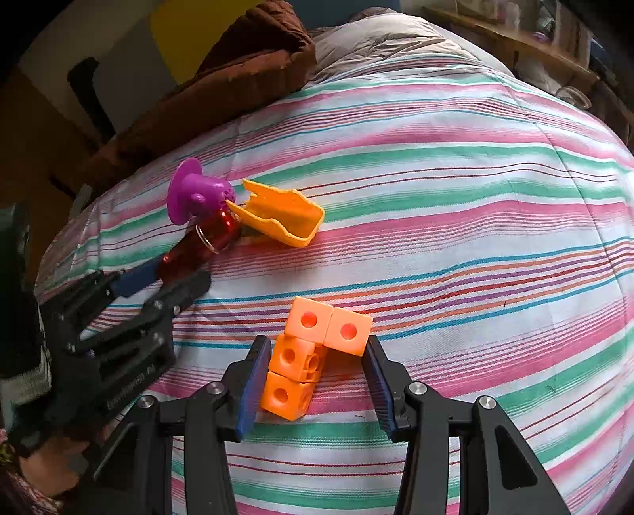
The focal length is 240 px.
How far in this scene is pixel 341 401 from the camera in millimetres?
115

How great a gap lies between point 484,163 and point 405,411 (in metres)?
0.181

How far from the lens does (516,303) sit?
0.106 meters

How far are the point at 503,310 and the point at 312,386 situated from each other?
0.114 metres

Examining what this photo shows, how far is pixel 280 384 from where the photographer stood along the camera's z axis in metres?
0.108

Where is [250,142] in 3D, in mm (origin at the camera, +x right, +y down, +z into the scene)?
(-65, -134, 211)

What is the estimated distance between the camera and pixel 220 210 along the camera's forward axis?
0.161m

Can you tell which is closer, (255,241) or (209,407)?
(209,407)

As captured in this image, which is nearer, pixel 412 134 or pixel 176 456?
pixel 176 456

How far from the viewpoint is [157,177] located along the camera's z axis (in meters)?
0.244

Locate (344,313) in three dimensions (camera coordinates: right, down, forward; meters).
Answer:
(0.014, 0.017, 0.114)

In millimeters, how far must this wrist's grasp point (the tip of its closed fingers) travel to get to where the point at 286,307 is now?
29

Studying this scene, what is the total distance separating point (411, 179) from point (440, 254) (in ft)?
0.193

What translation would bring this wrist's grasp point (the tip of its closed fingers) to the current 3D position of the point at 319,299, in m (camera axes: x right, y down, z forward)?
(0.001, -0.024, 0.010)

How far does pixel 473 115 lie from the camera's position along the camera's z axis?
15.7 centimetres

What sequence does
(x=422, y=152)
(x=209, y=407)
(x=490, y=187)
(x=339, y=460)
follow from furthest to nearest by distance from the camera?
(x=422, y=152)
(x=490, y=187)
(x=339, y=460)
(x=209, y=407)

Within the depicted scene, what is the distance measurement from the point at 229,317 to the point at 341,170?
131 millimetres

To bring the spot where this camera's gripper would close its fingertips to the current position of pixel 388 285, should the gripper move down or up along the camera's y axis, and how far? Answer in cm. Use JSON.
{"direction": "up", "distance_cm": 3.2}

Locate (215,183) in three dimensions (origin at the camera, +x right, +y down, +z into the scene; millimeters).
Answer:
(-76, -71, 164)

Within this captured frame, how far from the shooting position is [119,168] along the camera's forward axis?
0.936 ft

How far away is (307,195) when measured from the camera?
0.549 ft

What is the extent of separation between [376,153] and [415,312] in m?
0.122

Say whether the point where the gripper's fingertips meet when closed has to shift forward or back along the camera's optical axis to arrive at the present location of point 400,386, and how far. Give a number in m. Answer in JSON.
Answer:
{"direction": "back", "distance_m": 0.050}

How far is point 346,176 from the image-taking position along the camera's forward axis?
0.165 metres

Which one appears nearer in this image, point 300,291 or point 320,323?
point 320,323

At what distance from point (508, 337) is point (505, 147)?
16.0cm

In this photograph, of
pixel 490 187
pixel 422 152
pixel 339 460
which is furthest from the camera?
pixel 422 152
